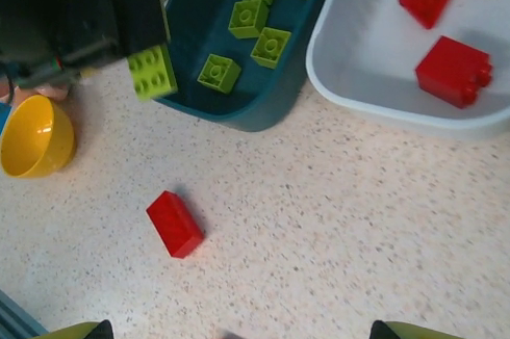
Which side of the image centre has room free of the red lego brick near x=454, y=71, left or right?
Answer:
Left
To tow the red lego brick near x=454, y=71 toward the nearer side edge of the picture, do you pull it right?
Answer:
Yes
